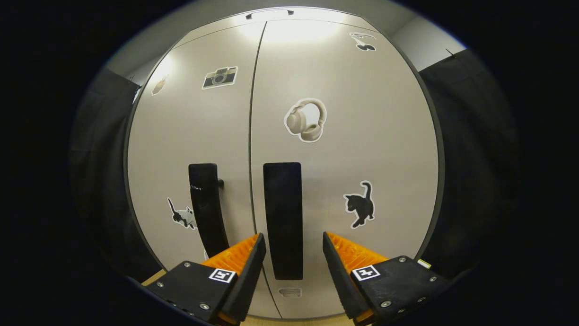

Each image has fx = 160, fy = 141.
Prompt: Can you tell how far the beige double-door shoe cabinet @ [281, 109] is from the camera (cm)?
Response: 15.3

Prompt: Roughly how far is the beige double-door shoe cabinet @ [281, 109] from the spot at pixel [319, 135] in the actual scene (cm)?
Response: 5.2

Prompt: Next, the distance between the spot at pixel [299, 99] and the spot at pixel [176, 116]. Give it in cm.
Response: 16.2

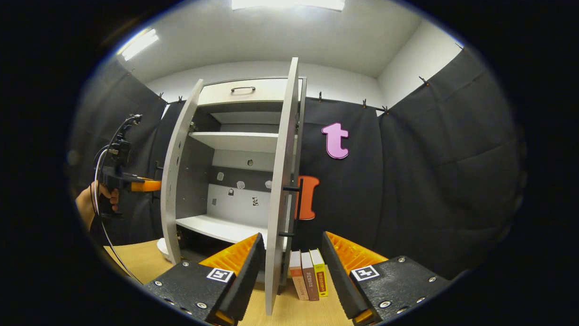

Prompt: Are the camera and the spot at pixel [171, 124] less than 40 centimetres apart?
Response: No

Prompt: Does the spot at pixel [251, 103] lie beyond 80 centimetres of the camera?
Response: No

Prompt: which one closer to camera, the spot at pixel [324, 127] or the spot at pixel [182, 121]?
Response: spot at pixel [182, 121]

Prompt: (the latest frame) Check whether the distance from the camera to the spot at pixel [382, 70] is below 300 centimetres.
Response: Yes

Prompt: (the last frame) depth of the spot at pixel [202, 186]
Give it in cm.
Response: 63.0

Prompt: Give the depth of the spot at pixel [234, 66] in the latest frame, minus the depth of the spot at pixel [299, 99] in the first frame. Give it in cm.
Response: 163.0

